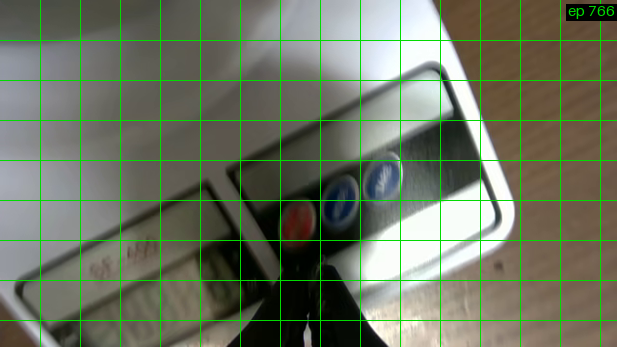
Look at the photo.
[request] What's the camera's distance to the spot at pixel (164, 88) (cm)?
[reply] 8.8
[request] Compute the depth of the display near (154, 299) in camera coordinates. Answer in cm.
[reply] 9.7
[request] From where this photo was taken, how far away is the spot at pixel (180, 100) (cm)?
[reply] 8.8
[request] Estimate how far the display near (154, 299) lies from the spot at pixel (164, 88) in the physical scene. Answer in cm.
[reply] 6.4
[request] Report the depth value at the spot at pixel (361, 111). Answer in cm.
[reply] 9.0
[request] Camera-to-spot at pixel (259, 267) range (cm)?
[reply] 9.6
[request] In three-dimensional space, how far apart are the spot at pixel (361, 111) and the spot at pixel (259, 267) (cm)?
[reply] 5.6
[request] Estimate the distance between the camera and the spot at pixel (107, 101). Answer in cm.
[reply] 8.8
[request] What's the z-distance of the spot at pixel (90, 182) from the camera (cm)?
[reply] 8.9
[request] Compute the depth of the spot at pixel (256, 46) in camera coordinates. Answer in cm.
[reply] 8.6
